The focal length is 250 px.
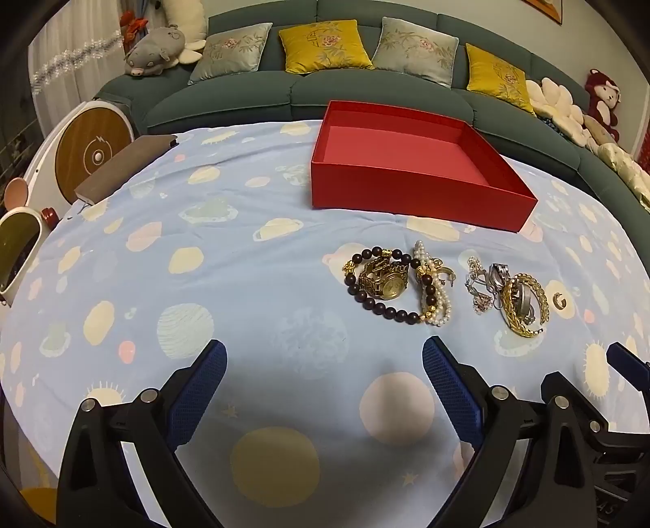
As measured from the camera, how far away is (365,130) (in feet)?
1.197

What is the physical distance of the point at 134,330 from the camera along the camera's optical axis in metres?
0.152

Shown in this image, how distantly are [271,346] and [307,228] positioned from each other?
0.109 metres

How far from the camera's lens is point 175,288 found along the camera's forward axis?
178mm

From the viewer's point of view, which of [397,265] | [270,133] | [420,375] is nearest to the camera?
[420,375]

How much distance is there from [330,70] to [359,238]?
1079 mm

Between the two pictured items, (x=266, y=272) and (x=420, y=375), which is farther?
(x=266, y=272)

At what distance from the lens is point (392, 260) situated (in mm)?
183

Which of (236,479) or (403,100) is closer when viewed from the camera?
(236,479)

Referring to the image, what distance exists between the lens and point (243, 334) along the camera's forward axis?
6.24 inches

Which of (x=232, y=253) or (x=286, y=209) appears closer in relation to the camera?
(x=232, y=253)

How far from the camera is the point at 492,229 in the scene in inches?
9.04

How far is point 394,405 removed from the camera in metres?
0.131

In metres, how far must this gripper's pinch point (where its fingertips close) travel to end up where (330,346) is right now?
0.028

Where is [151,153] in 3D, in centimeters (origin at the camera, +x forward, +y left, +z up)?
(33.6, 31.6, 21.6)

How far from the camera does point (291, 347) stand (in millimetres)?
155

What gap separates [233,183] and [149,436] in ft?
0.904

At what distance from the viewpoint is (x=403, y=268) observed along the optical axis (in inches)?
7.13

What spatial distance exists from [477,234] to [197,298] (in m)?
0.264

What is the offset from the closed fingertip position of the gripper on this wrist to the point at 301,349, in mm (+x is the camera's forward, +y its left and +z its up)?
(24, 16, -14)

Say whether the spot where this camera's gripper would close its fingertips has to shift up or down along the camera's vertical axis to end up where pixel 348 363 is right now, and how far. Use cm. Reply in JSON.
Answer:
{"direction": "down", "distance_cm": 2.1}

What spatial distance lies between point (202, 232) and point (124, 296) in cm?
9.8

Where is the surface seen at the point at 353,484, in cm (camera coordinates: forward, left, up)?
(10.2, -1.5, -11.7)

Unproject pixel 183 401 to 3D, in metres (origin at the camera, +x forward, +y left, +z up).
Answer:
(0.067, 0.048, -0.043)

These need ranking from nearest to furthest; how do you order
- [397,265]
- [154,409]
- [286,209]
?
[154,409] → [397,265] → [286,209]

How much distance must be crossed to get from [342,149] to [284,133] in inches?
4.56

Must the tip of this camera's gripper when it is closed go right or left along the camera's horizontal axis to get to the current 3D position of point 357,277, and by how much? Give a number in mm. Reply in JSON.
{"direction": "right", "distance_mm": 23}
